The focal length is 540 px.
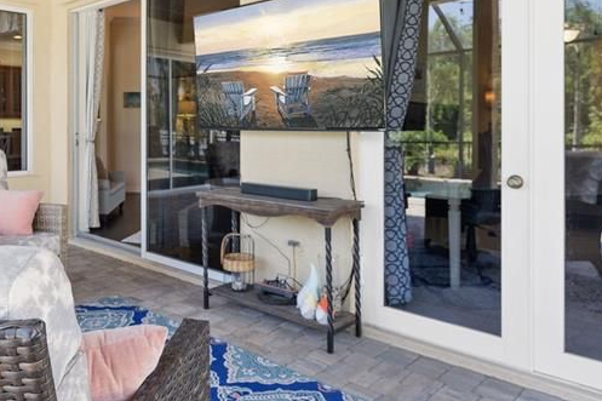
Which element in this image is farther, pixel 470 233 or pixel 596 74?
pixel 470 233

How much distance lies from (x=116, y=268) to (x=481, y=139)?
3070mm

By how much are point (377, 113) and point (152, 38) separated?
2.47 metres

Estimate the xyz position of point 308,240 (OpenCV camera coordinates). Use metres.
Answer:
(0.01, 0.24, 3.67)

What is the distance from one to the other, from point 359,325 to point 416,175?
92cm

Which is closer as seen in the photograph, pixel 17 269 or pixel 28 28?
pixel 17 269

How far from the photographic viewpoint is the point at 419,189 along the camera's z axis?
3308 millimetres

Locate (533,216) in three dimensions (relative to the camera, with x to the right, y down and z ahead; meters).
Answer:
(1.05, 0.04, 2.90)

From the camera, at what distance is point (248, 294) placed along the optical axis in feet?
12.0

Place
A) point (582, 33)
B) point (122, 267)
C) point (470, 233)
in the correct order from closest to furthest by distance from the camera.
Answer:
point (582, 33), point (470, 233), point (122, 267)

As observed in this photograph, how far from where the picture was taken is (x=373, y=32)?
306 cm

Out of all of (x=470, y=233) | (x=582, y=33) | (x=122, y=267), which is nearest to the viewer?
(x=582, y=33)

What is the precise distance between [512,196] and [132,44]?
158 inches

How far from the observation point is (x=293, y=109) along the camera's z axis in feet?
11.4

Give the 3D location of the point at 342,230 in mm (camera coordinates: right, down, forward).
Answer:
(216, 165, 3499)

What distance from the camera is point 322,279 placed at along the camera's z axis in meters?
3.58

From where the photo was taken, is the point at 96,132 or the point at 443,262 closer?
the point at 443,262

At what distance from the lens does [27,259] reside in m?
0.86

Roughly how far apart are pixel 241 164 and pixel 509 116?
1.78 meters

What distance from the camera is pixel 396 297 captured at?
3.42 meters

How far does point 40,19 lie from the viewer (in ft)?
17.1

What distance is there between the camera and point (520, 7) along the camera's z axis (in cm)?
279

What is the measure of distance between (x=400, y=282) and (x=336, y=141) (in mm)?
891
